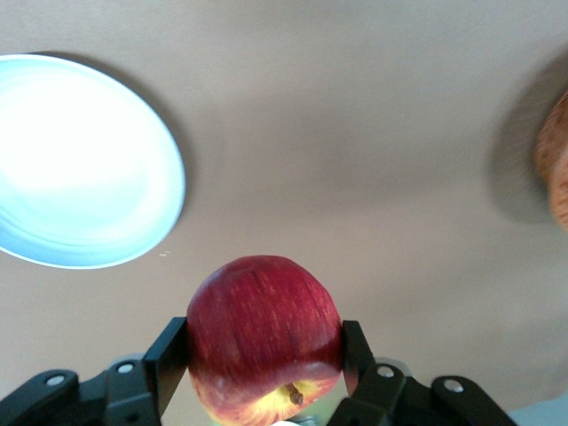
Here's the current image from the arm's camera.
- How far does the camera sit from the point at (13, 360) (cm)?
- 42.5 cm.
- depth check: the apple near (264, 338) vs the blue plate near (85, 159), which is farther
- The blue plate.
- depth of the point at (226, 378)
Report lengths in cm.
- 12.6 cm.
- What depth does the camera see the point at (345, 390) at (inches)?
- 24.0 in.
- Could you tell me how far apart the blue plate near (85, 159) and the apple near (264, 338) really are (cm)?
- 27.1 cm.
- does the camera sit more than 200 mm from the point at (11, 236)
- Yep.
